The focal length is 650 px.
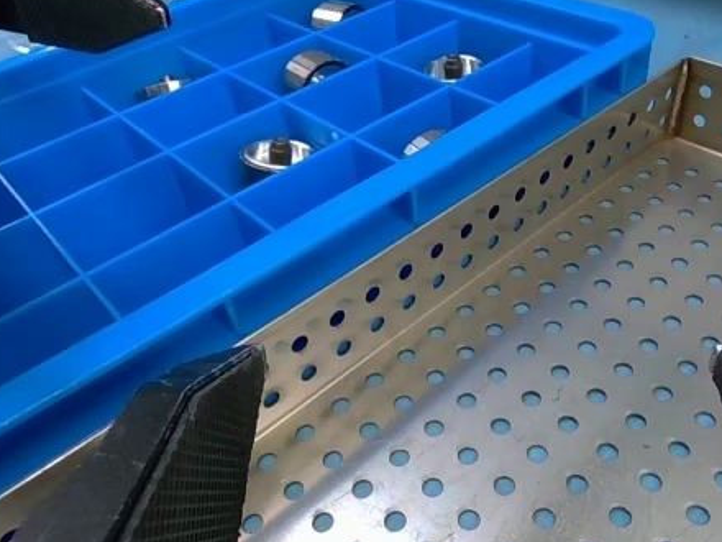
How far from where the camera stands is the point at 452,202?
225mm

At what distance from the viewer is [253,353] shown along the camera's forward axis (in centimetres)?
9.8

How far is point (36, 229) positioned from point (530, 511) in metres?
0.205

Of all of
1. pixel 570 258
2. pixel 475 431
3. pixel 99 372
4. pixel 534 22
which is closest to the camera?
pixel 99 372

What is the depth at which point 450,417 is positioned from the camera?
0.666 ft

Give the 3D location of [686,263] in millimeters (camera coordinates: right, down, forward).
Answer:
(126, -3, 240)

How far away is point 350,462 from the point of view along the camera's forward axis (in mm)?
196

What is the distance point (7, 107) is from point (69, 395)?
0.222 m

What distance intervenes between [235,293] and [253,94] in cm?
16.7

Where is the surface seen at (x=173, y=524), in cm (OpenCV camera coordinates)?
(-1.9, 2.6, 6.7)

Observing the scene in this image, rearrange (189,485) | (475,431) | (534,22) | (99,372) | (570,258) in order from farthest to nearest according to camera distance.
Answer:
(534,22), (570,258), (475,431), (99,372), (189,485)

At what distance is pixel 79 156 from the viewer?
0.300m

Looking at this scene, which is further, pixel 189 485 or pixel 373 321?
pixel 373 321

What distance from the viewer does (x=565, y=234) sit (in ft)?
0.861

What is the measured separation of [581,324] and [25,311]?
181 millimetres

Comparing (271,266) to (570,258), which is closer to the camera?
(271,266)

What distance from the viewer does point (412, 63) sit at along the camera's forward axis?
329mm

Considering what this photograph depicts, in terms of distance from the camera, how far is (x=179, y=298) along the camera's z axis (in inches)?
6.83

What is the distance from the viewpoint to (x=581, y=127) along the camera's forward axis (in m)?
0.248

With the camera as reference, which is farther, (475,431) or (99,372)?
(475,431)

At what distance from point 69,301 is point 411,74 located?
18.1cm

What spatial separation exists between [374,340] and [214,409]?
144 millimetres

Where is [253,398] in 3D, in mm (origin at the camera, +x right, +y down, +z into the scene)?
(-16, 19, 96)
